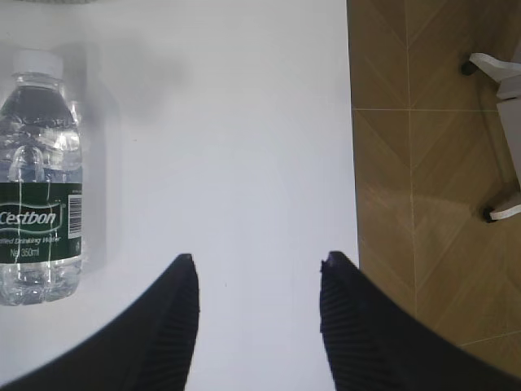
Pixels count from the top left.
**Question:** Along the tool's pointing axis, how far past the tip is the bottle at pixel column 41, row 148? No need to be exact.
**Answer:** 7 in

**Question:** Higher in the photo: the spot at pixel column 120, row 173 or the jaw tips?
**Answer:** The spot at pixel column 120, row 173

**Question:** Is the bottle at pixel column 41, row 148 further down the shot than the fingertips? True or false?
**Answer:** False

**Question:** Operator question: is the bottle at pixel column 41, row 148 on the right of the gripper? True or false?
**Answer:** False

